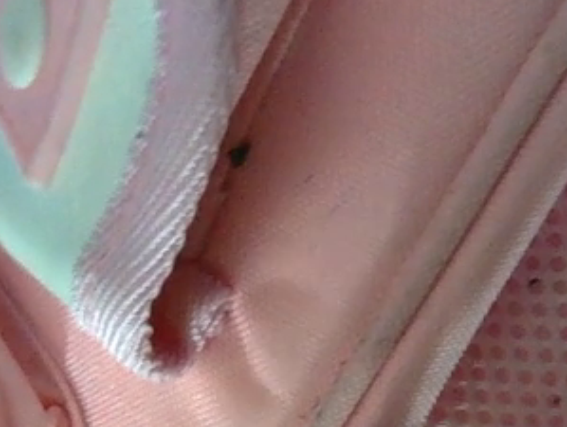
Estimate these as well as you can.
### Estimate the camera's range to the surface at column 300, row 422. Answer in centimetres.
10.4cm

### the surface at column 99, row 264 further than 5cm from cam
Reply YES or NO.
YES

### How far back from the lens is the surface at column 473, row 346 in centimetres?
9.7cm

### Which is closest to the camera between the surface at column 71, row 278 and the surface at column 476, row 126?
the surface at column 476, row 126

